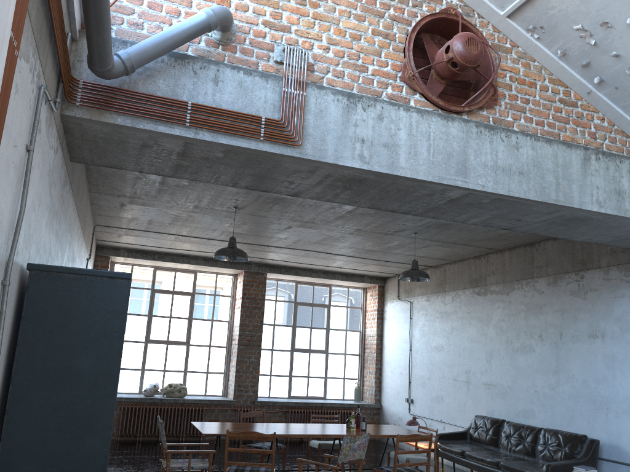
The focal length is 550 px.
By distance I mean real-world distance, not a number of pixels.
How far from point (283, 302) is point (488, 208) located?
8.70 metres

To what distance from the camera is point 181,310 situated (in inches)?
501

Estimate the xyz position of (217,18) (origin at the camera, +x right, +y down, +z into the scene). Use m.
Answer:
(-0.74, -1.64, 4.12)

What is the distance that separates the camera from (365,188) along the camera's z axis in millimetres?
5100

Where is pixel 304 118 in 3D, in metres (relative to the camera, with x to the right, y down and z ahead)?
(-0.08, -0.96, 4.46)

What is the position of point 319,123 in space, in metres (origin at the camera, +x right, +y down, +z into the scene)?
(0.04, -0.93, 4.50)

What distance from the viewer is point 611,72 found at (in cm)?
536

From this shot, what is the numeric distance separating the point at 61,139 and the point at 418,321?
30.6ft

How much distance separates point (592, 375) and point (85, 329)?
6.91 metres

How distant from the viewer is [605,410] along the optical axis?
7260 millimetres

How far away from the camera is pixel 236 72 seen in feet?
14.2

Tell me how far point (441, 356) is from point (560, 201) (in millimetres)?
6375

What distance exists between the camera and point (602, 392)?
7.34 metres

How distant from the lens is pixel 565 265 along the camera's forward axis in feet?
27.0

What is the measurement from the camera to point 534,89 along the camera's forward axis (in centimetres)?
555

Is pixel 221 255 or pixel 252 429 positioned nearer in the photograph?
pixel 252 429

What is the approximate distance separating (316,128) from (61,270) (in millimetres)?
2272

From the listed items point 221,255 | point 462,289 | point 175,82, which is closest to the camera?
point 175,82

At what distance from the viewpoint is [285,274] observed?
12841 mm

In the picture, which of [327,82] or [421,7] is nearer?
[327,82]

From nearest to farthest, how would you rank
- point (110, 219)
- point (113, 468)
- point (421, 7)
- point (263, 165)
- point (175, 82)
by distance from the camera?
point (175, 82) → point (263, 165) → point (421, 7) → point (113, 468) → point (110, 219)

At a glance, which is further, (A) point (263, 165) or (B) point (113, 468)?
(B) point (113, 468)

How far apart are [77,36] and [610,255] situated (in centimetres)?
699
